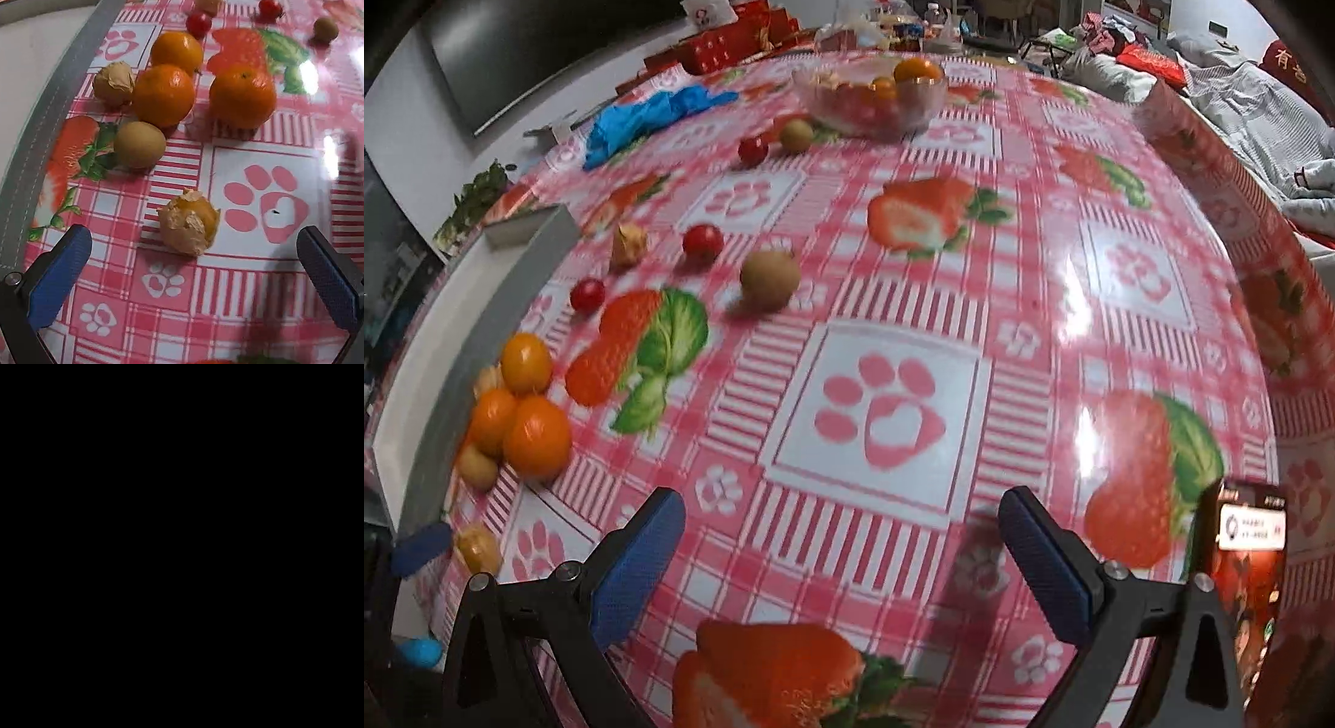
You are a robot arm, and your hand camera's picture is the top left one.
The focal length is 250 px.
- object width the smooth brown fruit at pixel (x=139, y=144) (centimetres): 2.7
